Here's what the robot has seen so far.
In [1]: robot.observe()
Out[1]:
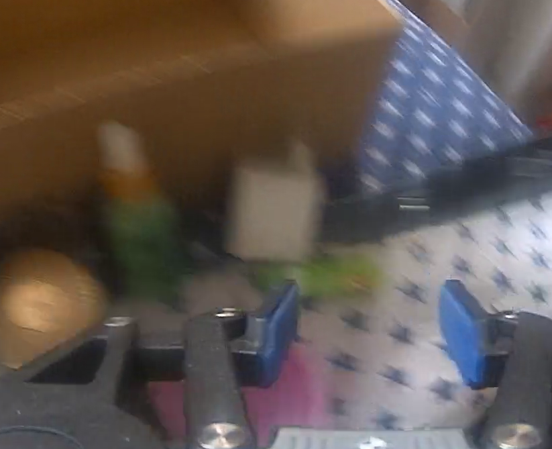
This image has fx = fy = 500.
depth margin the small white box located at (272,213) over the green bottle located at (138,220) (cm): 4
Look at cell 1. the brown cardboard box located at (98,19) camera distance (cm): 36
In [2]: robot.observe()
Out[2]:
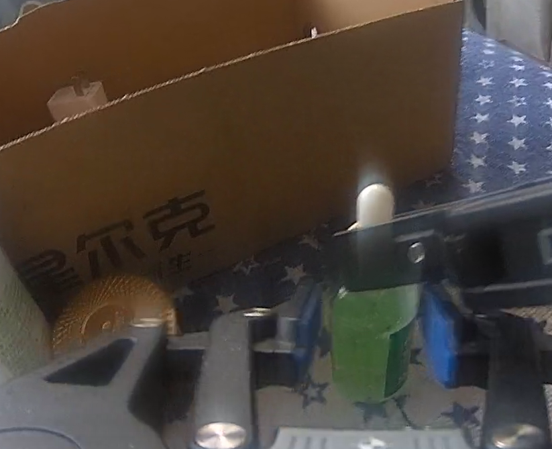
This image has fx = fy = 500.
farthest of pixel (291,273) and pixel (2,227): pixel (291,273)
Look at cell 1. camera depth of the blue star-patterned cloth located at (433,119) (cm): 36
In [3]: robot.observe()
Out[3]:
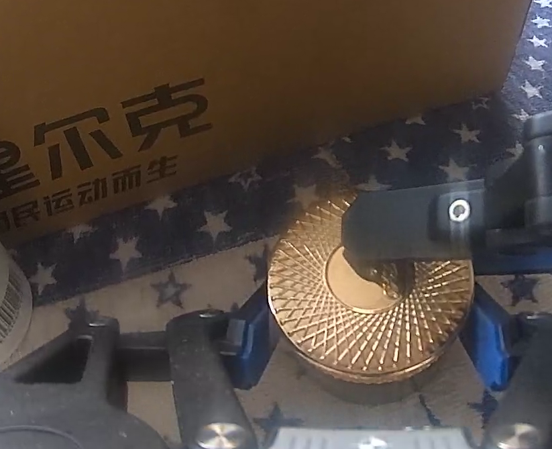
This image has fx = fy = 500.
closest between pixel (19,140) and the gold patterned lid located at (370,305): gold patterned lid located at (370,305)
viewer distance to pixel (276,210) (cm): 21
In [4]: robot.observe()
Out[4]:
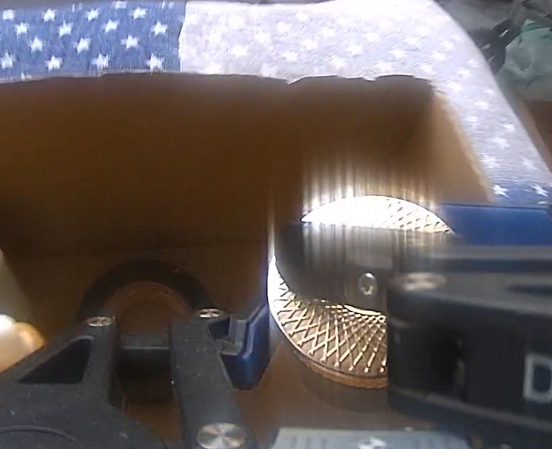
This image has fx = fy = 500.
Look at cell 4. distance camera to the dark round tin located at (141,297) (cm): 23
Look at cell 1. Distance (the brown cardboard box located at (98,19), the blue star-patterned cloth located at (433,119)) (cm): 28
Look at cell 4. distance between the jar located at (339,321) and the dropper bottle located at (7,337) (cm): 9
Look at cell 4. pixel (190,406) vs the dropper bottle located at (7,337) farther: dropper bottle located at (7,337)
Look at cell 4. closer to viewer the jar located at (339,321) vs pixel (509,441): pixel (509,441)
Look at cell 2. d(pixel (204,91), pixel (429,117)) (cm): 14
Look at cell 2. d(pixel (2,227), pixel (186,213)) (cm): 9
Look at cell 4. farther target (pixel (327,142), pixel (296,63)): pixel (296,63)
